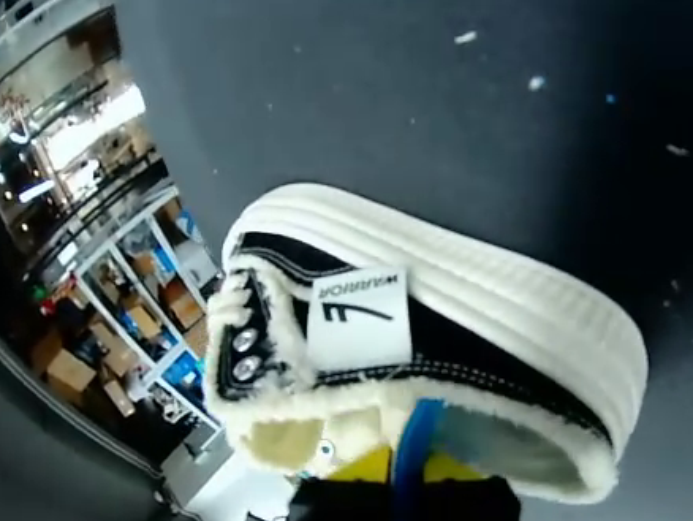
closer to camera (the spot at pixel x=581, y=173 vs the spot at pixel x=317, y=353): spot at pixel x=581, y=173
depth of the spot at pixel x=503, y=387 (cm): 7.3
excess range of the spot at pixel x=155, y=482 relative to the spot at pixel x=511, y=357 (cm): 309.0
depth reading for the spot at pixel x=616, y=517 (cm): 12.5
the spot at pixel x=371, y=274 distance from lens (cm): 11.1
distance between the spot at pixel x=616, y=517 and the spot at pixel x=155, y=482 (cm): 492.5
